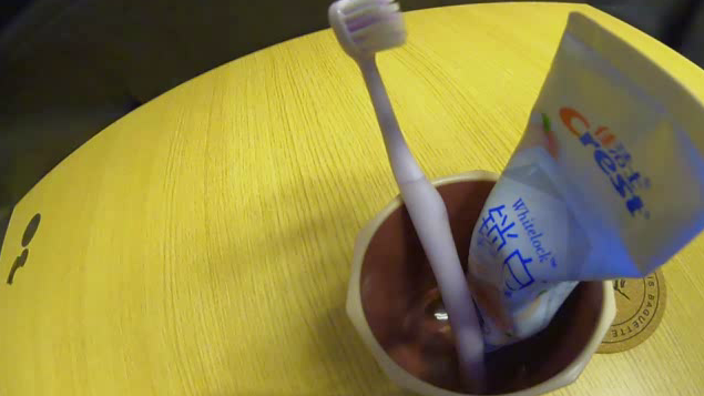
Looking at this photo, is the spot at pixel (200, 130) or the spot at pixel (310, 388) farther from where the picture was taken?
Answer: spot at pixel (200, 130)
what is distance of the spot at pixel (398, 52) to the camera
(in mm) Leave out the unit.
Answer: 360
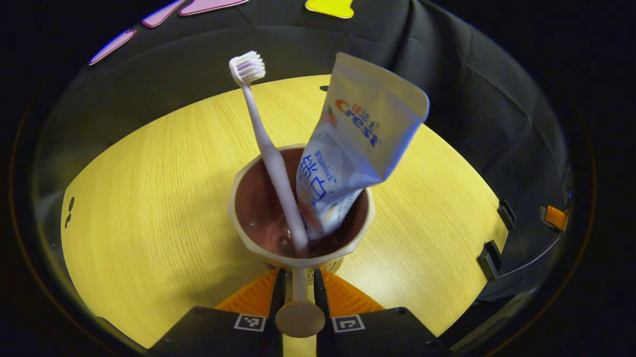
Looking at this photo, is the spot at pixel (205, 188) or the spot at pixel (269, 310) farther from where the picture was taken?
Answer: spot at pixel (205, 188)
what is distance of the spot at pixel (208, 198) to the camera
(in mm) Leave out the unit.
Answer: 206
